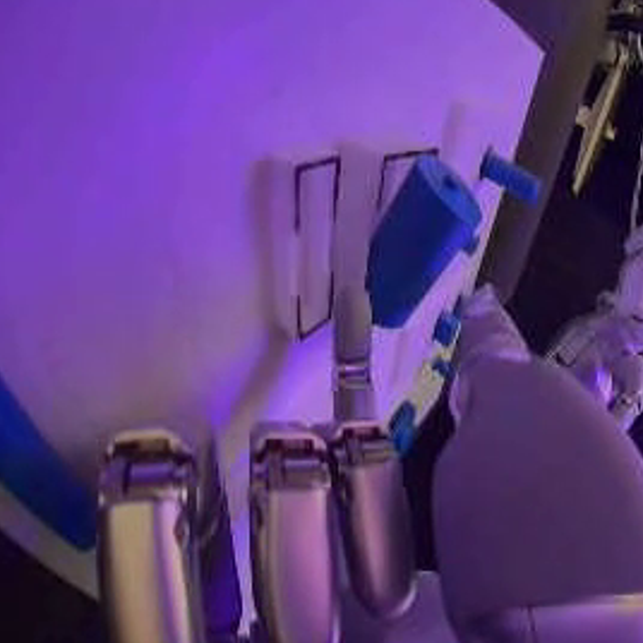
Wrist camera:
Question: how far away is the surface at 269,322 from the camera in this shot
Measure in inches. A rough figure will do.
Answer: 5 in

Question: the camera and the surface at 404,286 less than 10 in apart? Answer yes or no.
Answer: yes

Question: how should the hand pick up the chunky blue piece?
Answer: grip it gently around its sides

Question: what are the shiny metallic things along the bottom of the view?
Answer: they look like the metal fingers of a robot hand.

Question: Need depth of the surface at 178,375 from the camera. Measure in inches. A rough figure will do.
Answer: 4 in

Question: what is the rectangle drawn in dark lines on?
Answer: it's on the raised part of the big pale panel.

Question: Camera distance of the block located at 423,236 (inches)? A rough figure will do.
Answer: 5 in

